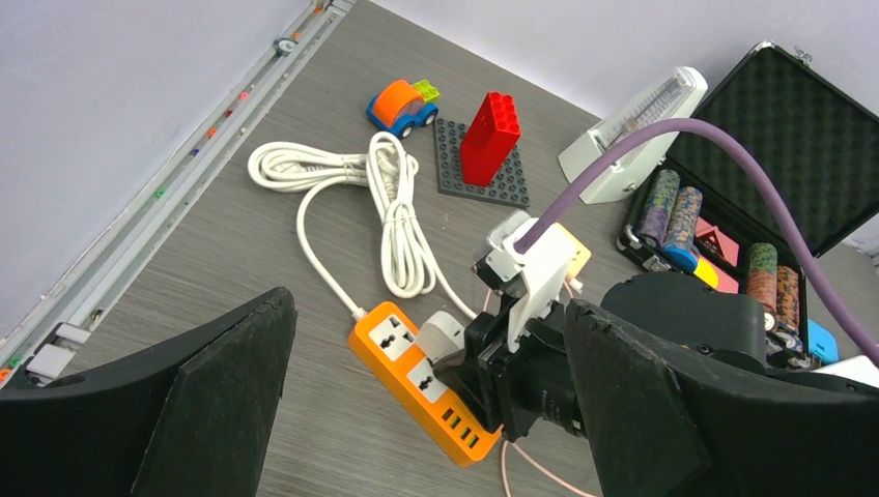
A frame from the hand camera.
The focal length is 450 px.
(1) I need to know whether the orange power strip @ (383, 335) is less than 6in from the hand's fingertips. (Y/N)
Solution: N.
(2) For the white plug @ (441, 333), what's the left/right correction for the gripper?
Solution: My estimate is 0.2in to the right.
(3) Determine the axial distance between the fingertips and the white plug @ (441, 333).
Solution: The white plug @ (441, 333) is 4.0in ahead.
